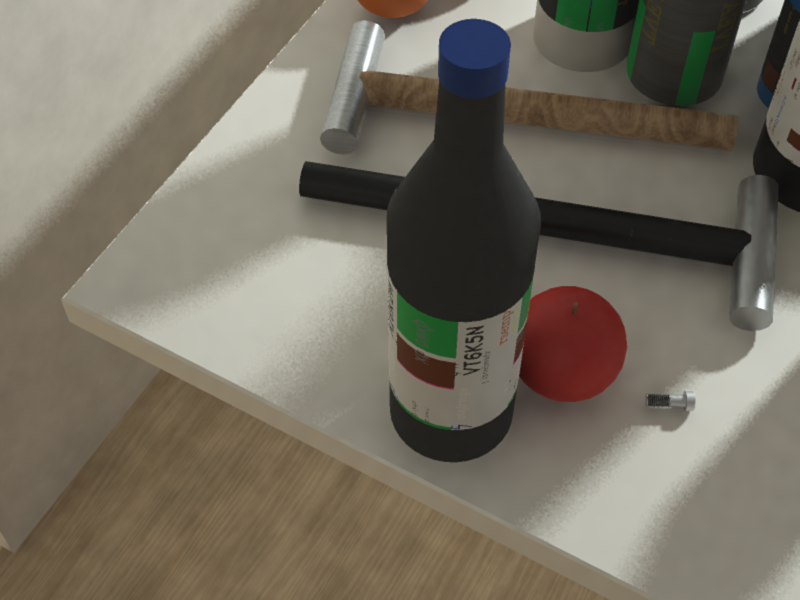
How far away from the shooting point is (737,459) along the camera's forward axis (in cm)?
74.0

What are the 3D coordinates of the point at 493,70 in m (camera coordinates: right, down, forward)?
(0.038, -0.094, 0.509)

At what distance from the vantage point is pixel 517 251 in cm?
58.9

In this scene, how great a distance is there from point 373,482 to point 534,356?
31.26 inches

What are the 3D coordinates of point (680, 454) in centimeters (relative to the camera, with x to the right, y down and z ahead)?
(16.8, 9.3, 74.2)

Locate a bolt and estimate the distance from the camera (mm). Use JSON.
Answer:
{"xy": [672, 400], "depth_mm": 752}

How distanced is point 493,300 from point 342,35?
409mm

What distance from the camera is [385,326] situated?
0.795 meters

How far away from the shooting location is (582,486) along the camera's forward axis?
0.730 meters

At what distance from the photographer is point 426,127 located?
89.4cm

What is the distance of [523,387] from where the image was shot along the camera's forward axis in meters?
0.769

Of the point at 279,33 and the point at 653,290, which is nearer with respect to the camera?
the point at 653,290

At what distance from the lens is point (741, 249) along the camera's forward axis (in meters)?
0.802

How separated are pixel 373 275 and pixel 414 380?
155 mm

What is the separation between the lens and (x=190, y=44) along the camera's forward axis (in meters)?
1.319

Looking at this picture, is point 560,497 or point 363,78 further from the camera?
point 363,78

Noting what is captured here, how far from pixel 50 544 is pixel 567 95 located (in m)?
0.882

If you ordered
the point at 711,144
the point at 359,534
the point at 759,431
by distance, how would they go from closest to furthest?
the point at 759,431, the point at 711,144, the point at 359,534
